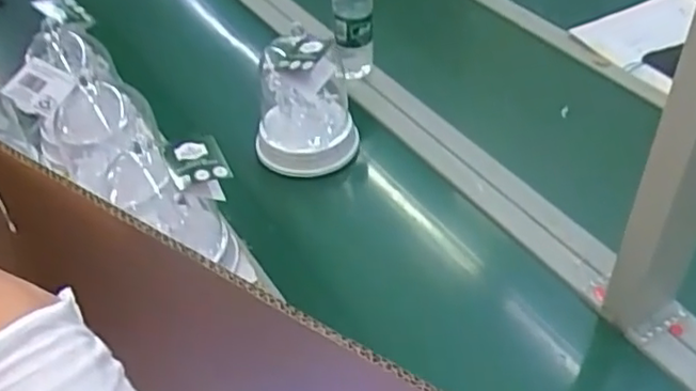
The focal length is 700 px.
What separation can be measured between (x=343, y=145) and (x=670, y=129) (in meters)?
0.486

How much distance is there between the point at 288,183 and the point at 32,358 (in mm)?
810

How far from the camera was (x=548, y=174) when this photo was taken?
1539 mm

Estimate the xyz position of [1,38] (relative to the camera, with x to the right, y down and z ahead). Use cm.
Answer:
(-59.3, -26.8, 120.6)

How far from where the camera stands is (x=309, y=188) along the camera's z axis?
107.1 centimetres

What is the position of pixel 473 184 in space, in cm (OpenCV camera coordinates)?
(17.7, -1.6, 99.4)

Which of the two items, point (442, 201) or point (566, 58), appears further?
point (566, 58)

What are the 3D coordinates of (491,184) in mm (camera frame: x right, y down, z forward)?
(201, -16, 988)

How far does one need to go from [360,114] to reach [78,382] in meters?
0.903

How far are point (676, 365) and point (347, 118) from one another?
21.95 inches

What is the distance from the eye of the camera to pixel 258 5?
4.859 feet

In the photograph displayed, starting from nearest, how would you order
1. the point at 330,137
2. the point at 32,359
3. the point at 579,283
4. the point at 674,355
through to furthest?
the point at 32,359
the point at 674,355
the point at 579,283
the point at 330,137

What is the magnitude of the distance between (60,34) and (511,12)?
818 millimetres

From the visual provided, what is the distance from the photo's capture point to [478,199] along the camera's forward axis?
0.992 m

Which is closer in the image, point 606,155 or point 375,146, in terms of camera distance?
point 375,146

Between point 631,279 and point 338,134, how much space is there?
46.4 cm

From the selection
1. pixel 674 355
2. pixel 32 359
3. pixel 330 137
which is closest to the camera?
pixel 32 359

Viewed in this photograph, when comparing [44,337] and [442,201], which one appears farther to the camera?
[442,201]

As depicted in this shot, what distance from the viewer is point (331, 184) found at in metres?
1.049

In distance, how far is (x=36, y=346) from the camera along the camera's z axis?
0.286 meters

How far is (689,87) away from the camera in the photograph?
620 mm

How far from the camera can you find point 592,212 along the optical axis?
1498 mm

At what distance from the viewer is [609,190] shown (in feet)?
4.721
